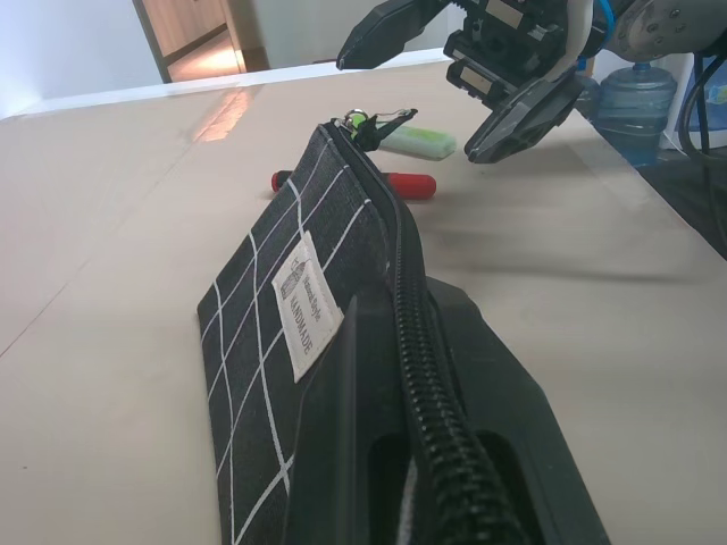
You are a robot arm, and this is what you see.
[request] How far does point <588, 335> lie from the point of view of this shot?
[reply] Roughly 7.9 in.
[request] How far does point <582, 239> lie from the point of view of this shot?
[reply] Roughly 10.1 in.
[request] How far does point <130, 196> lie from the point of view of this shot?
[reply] Roughly 16.4 in.
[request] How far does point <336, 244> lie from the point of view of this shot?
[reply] Roughly 5.8 in.
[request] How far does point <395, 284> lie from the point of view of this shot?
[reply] Roughly 3.2 in.
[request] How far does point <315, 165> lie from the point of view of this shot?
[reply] Roughly 7.6 in.
